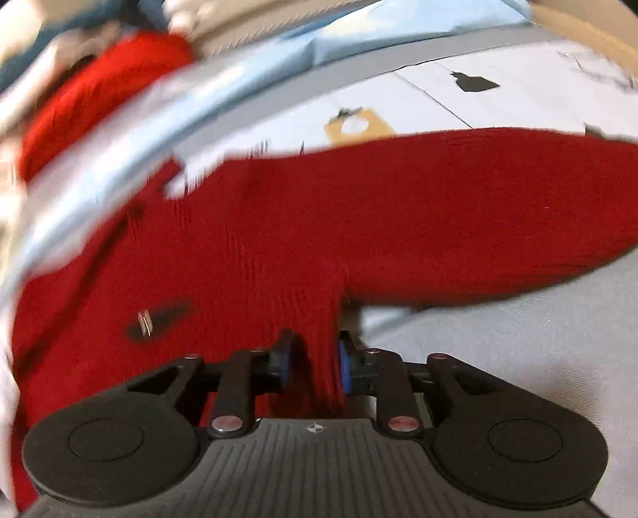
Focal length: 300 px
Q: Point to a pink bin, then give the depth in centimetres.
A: There isn't a pink bin in this view.
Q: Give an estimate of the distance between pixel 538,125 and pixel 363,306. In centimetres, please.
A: 26.4 centimetres
